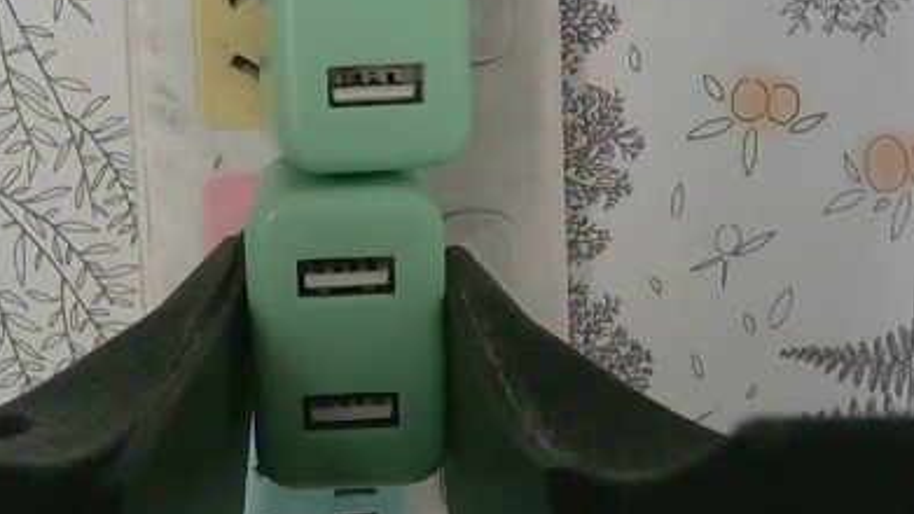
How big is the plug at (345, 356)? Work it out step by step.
Real size ~ 4.1 cm
Endpoints: (343, 177), (348, 483)
Size in pixels = sqrt((348 - 343)**2 + (483 - 177)**2) = 306 px
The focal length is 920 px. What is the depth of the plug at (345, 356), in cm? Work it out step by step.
Depth = focal length * real size / size in pixels = 920 * 4.1 / 306 = 12.3 cm
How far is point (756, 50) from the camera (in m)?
0.204
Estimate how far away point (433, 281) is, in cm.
12.1
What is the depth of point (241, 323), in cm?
12.7
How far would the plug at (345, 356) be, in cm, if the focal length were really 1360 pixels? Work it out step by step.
Depth = focal length * real size / size in pixels = 1360 * 4.1 / 306 = 18.2 cm
